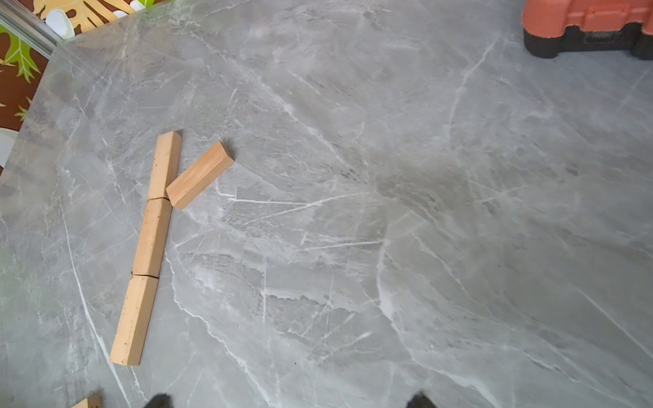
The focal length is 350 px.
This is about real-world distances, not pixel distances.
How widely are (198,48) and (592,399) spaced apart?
1.559 ft

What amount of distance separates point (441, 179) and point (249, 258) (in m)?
0.17

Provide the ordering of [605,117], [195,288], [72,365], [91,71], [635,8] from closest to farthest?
1. [635,8]
2. [605,117]
3. [195,288]
4. [72,365]
5. [91,71]

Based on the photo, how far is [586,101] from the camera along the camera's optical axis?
25.3 cm

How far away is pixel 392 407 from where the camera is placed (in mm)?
224

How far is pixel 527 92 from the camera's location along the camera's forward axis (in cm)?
26.8

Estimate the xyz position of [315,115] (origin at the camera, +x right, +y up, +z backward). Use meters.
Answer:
(-0.012, 0.076, -0.328)

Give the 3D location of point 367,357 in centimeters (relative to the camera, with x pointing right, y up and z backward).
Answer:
(2.7, -9.8, -23.9)

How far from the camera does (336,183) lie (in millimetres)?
295

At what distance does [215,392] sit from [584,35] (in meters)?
0.35

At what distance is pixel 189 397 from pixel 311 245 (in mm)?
156

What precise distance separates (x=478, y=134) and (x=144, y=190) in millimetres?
339

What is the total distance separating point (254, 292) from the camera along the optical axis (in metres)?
0.29

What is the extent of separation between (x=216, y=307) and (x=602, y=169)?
0.29 m

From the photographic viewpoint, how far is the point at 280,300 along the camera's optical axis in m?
0.28

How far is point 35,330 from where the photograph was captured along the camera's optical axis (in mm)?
364

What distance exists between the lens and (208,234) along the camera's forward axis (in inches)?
12.76

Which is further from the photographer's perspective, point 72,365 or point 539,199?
point 72,365

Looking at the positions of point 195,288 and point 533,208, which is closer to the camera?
point 533,208

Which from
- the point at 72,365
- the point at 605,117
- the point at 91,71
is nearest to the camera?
the point at 605,117

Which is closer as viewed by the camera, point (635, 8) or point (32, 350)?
point (635, 8)

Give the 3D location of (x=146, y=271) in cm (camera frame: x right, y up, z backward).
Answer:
(-17.4, -6.1, -31.6)

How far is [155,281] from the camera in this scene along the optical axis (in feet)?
1.05
